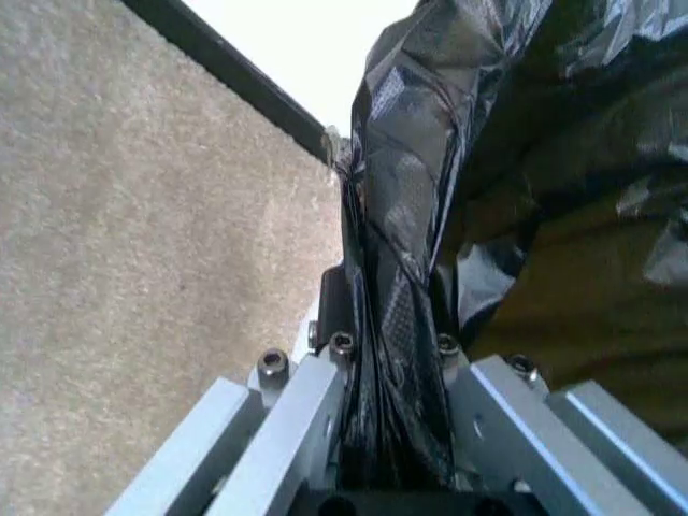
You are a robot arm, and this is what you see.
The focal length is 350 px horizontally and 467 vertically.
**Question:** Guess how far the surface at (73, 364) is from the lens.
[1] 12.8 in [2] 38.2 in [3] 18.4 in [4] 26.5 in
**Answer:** [1]

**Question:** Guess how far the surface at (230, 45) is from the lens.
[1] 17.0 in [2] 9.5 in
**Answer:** [1]

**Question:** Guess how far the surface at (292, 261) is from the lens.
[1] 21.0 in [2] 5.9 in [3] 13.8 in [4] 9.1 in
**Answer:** [1]

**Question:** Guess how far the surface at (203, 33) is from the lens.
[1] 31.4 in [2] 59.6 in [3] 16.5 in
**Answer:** [3]

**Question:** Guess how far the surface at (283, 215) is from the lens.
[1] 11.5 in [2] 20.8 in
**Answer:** [2]

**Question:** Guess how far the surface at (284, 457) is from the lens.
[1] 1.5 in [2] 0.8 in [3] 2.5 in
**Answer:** [3]

